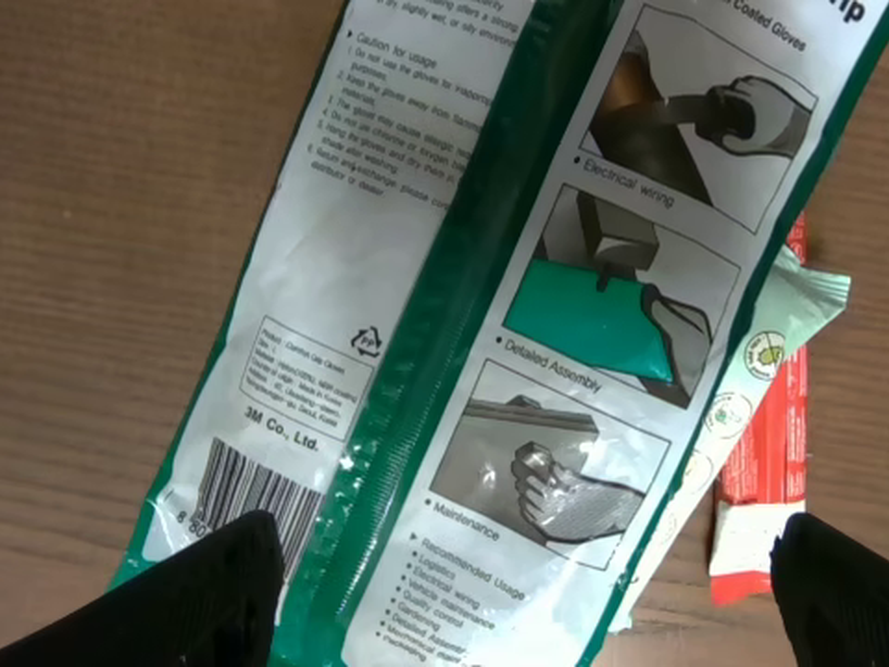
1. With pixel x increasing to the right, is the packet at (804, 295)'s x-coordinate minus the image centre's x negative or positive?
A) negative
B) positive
B)
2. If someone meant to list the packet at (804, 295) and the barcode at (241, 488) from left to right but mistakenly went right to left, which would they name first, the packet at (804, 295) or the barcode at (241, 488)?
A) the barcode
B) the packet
B)
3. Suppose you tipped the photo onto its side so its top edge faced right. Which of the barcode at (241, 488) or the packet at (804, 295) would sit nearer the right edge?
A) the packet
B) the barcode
A)
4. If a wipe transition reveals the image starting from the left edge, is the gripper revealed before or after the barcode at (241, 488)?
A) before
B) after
B)
